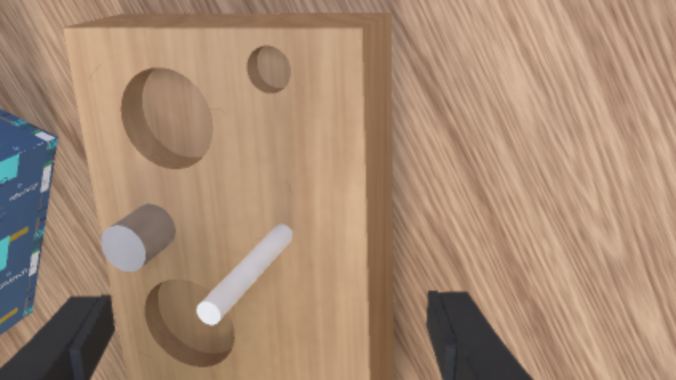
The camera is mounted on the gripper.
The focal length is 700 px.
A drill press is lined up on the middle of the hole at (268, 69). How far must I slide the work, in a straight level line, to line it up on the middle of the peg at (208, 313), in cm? Approximately 6.3 centimetres.
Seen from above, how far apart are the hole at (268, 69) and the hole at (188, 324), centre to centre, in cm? Approximately 12.1 centimetres.
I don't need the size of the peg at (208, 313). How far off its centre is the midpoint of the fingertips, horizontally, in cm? Approximately 4.8 centimetres.
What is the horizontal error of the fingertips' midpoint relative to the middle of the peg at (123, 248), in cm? Approximately 10.2 centimetres.
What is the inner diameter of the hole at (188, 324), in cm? Approximately 4.4 centimetres.
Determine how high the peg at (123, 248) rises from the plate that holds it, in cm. Approximately 2.2 centimetres.
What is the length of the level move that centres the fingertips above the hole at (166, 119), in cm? Approximately 8.6 centimetres.
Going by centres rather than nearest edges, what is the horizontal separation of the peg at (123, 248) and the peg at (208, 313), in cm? Approximately 5.8 centimetres.
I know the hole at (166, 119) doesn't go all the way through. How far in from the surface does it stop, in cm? Approximately 1.5 centimetres.
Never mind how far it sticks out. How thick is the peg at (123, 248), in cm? Approximately 2.0 centimetres.
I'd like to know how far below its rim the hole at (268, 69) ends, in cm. Approximately 0.9 centimetres.
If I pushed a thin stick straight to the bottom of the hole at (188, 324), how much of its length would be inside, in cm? Approximately 1.1 centimetres.
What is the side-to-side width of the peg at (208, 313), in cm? Approximately 0.8 centimetres.
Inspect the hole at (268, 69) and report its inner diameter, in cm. Approximately 1.7 centimetres.
